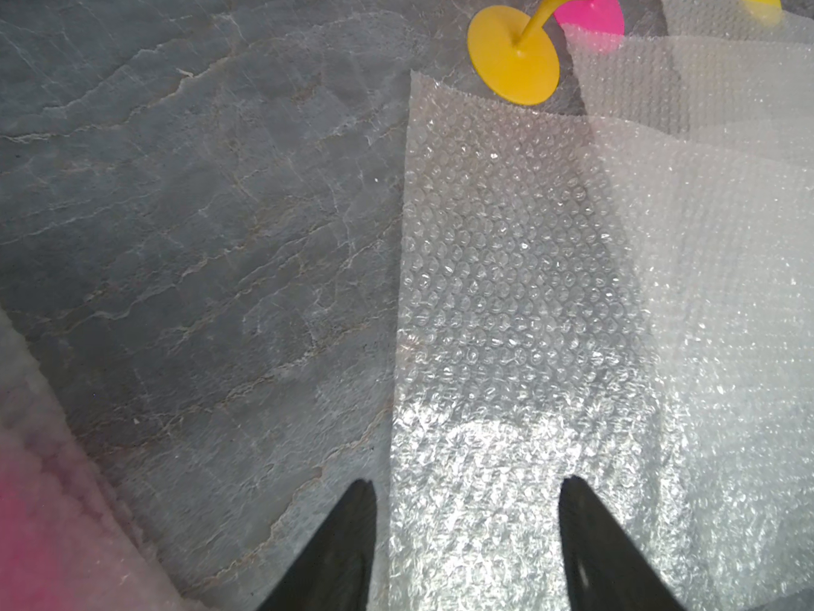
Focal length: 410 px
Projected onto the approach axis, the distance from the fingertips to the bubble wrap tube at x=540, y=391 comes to 4.7 inches.
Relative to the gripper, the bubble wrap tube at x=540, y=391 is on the right.
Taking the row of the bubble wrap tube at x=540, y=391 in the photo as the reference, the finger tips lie below it.
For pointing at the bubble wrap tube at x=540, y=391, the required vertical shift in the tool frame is down.
